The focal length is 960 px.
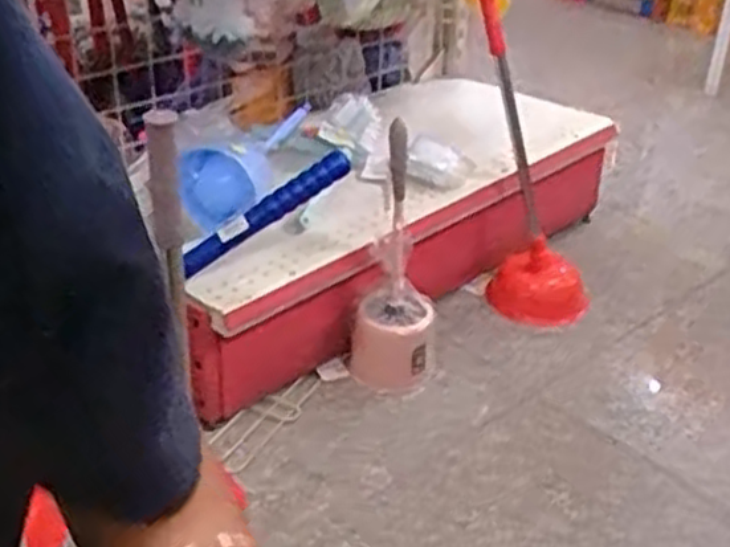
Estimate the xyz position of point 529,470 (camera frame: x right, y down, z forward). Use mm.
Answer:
(201, 241, 1171)

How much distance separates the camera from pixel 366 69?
1746 millimetres

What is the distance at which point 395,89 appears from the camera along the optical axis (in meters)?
1.76

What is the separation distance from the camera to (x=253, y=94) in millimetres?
1557

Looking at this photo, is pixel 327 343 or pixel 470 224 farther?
pixel 470 224

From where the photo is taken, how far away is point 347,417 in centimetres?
124.1

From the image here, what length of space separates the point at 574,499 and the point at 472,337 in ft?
1.07

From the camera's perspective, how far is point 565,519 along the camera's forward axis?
43.52 inches

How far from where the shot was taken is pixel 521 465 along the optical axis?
117.9 centimetres

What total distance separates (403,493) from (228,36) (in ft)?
1.96

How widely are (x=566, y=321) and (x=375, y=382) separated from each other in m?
0.31

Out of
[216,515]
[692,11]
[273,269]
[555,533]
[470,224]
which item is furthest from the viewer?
[692,11]

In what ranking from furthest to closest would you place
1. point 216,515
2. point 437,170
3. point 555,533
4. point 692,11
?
point 692,11
point 437,170
point 555,533
point 216,515

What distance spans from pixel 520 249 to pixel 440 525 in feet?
1.79

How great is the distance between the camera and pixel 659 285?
63.71 inches

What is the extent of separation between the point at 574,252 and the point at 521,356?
0.42 m

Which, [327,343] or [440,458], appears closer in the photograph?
[440,458]

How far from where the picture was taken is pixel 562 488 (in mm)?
1148

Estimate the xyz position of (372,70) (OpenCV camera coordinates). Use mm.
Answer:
(15, -369, 1752)

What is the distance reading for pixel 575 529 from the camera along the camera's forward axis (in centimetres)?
108.9

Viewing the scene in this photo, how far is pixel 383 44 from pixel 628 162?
0.75m

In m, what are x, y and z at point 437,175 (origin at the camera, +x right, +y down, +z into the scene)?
(0.104, -0.140, 1.372)
